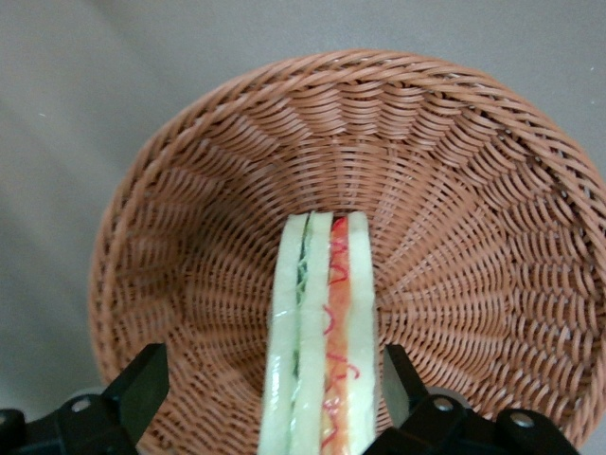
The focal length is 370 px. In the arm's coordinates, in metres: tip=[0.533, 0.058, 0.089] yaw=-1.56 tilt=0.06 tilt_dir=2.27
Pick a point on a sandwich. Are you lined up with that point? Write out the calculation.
Sandwich: pixel (319, 341)
Going straight down, the gripper lands at: (281, 334)
Gap right in the picture ≈ 0.019 m
Gap up in the picture ≈ -0.001 m
Picture right, in the arm's axes = (cos(yaw), sin(yaw)) = (cos(-1.56), sin(-1.56)) = (0.011, -1.000)
Picture up, in the arm's axes = (-sin(yaw), cos(yaw)) = (1.000, 0.011)
Move = gap right × picture right + gap up × picture up = 0.019 × (0.011, -1.000) + (-0.001) × (1.000, 0.011) = (-0.001, -0.019) m
New position = tip + move = (0.533, 0.058) + (-0.001, -0.019) = (0.532, 0.039) m
Distance to move = √((-0.001)² + (-0.019)²) = 0.019 m
Lined up (within 0.02 m)? 0.019 < 0.02, so yes
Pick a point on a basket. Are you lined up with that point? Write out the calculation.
Basket: pixel (189, 218)
Going straight down, the gripper lands at: (281, 334)
Gap right in the picture ≈ -0.061 m
Gap up in the picture ≈ 0.048 m
Picture right, in the arm's axes = (cos(yaw), sin(yaw)) = (cos(-1.56), sin(-1.56)) = (0.011, -1.000)
Picture up, in the arm's axes = (-sin(yaw), cos(yaw)) = (1.000, 0.011)
Move = gap right × picture right + gap up × picture up = -0.061 × (0.011, -1.000) + 0.048 × (1.000, 0.011) = (0.047, 0.062) m
New position = tip + move = (0.533, 0.058) + (0.047, 0.062) = (0.580, 0.120) m
Distance to move = √(0.047² + 0.062²) = 0.078 m
Lined up (within 0.02 m)? 0.078 ≥ 0.02, so no
